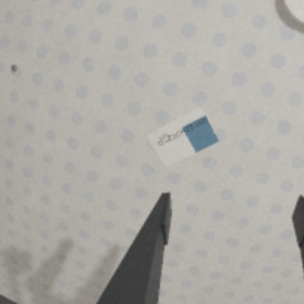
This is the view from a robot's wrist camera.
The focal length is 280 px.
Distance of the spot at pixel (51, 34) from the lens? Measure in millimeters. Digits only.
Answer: 374
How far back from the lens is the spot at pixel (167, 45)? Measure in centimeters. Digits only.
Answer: 34.7
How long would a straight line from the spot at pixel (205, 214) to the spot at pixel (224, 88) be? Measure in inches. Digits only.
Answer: 7.5
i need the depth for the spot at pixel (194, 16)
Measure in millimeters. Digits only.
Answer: 327
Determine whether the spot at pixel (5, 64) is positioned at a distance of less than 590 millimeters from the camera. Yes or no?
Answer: Yes
